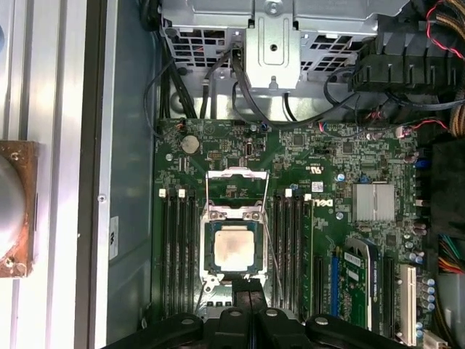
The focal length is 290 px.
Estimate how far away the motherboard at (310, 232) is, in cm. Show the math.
Real span ≈ 30.7 cm
Edge pixels: (153, 227), (421, 236)
Apparent span = sqrt((421 - 153)^2 + (236 - 227)^2) = 268 px
Distance = focal length * real span / apparent span = 290 * 30.7 / 268 = 33.2 cm
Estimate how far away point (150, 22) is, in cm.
28.0
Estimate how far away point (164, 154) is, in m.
0.324
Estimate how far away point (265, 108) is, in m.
0.345
